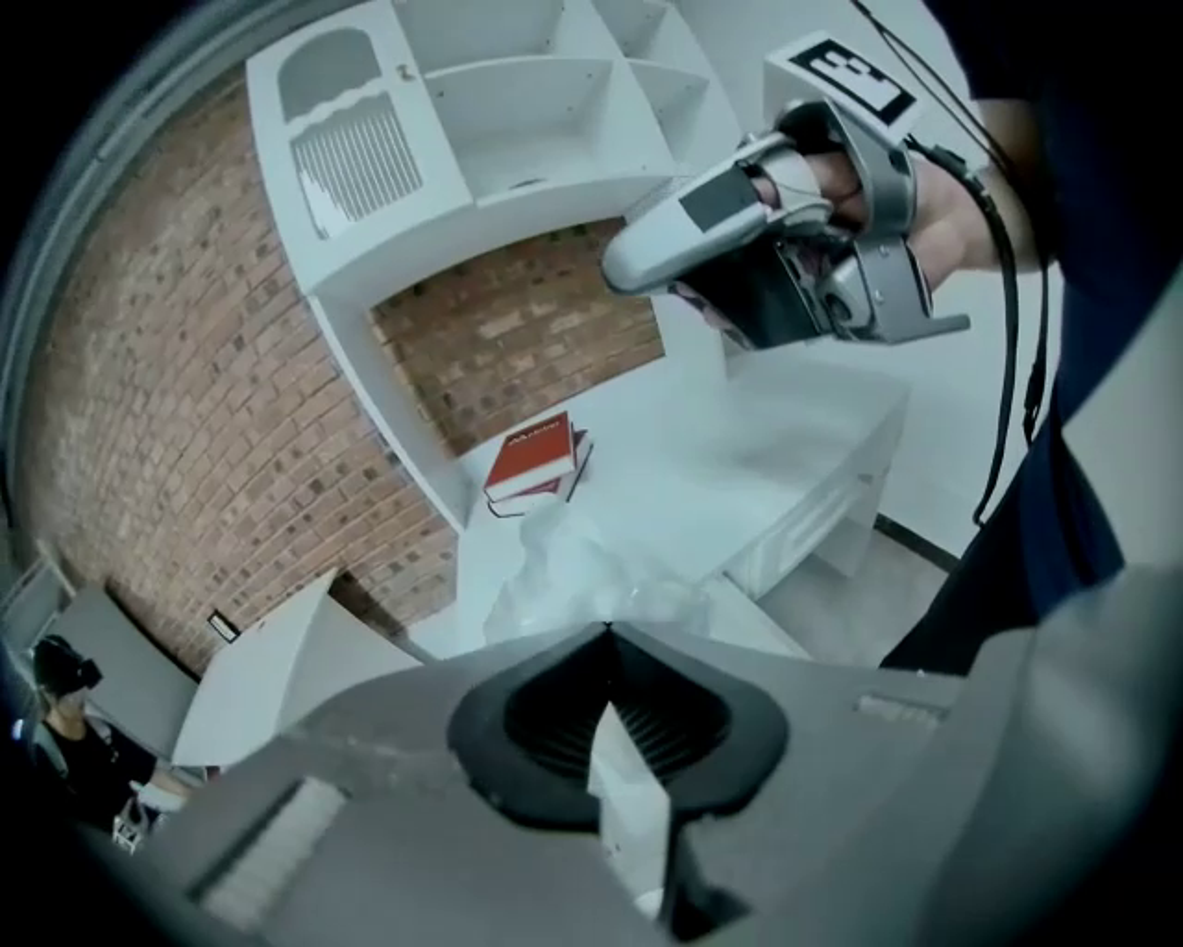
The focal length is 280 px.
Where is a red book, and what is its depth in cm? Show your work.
Position in the image: (536, 455)
Edge pixels: (489, 475), (572, 439)
Apparent size = √((572 − 489)² + (475 − 439)²) = 90 px
Real size ≈ 16.1 cm
Distance from the camera = focal length × real size / apparent size = 280 × 16.1 / 90 = 50.1 cm
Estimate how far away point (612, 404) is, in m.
0.702
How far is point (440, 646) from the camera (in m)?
0.810
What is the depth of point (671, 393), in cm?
66.1
